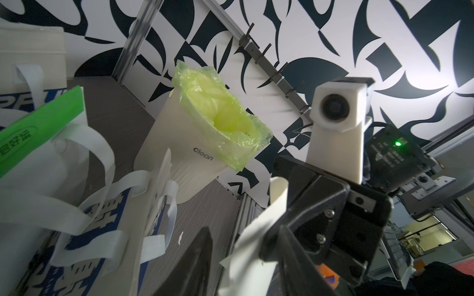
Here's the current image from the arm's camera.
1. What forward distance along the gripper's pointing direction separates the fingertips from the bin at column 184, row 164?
Approximately 10.5 in.
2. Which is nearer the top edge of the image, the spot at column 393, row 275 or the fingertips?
The fingertips.
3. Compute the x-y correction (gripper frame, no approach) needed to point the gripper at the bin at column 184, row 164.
Left 5.3 in and down 5.2 in.
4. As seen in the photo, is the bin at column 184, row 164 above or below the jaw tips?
Above.
